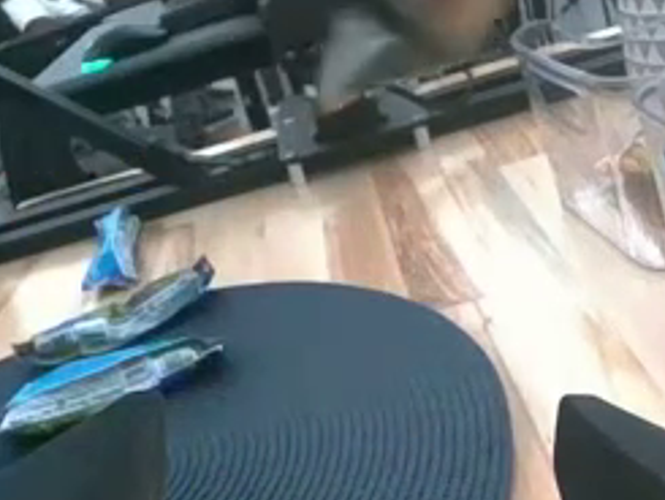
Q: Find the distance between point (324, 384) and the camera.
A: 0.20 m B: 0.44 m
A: B: 0.44 m
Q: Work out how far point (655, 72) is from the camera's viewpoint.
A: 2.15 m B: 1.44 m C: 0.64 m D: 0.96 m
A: C: 0.64 m
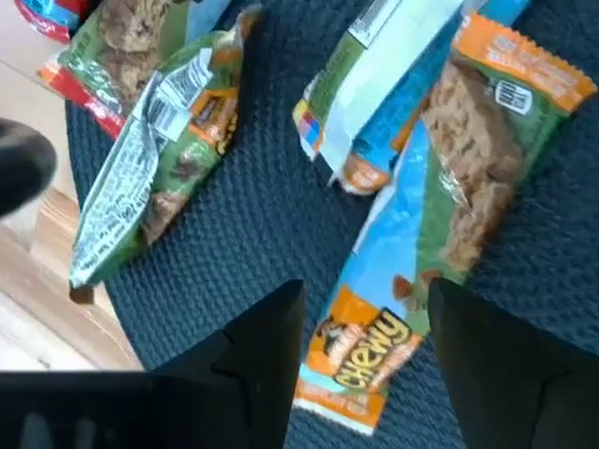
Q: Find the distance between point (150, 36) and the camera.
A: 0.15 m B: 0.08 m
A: A: 0.15 m
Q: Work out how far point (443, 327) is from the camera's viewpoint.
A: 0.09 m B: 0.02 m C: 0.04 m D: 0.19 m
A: A: 0.09 m
